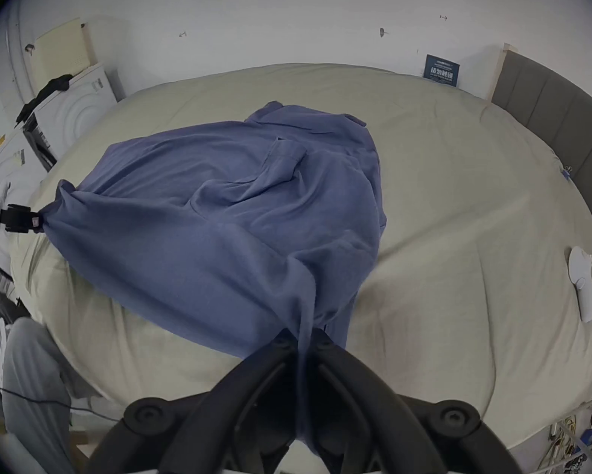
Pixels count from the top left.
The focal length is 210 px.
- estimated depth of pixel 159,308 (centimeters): 17
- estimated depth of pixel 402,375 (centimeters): 14
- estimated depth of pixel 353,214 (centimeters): 19
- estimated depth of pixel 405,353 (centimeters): 15
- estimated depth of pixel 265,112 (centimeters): 33
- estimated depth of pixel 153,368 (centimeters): 15
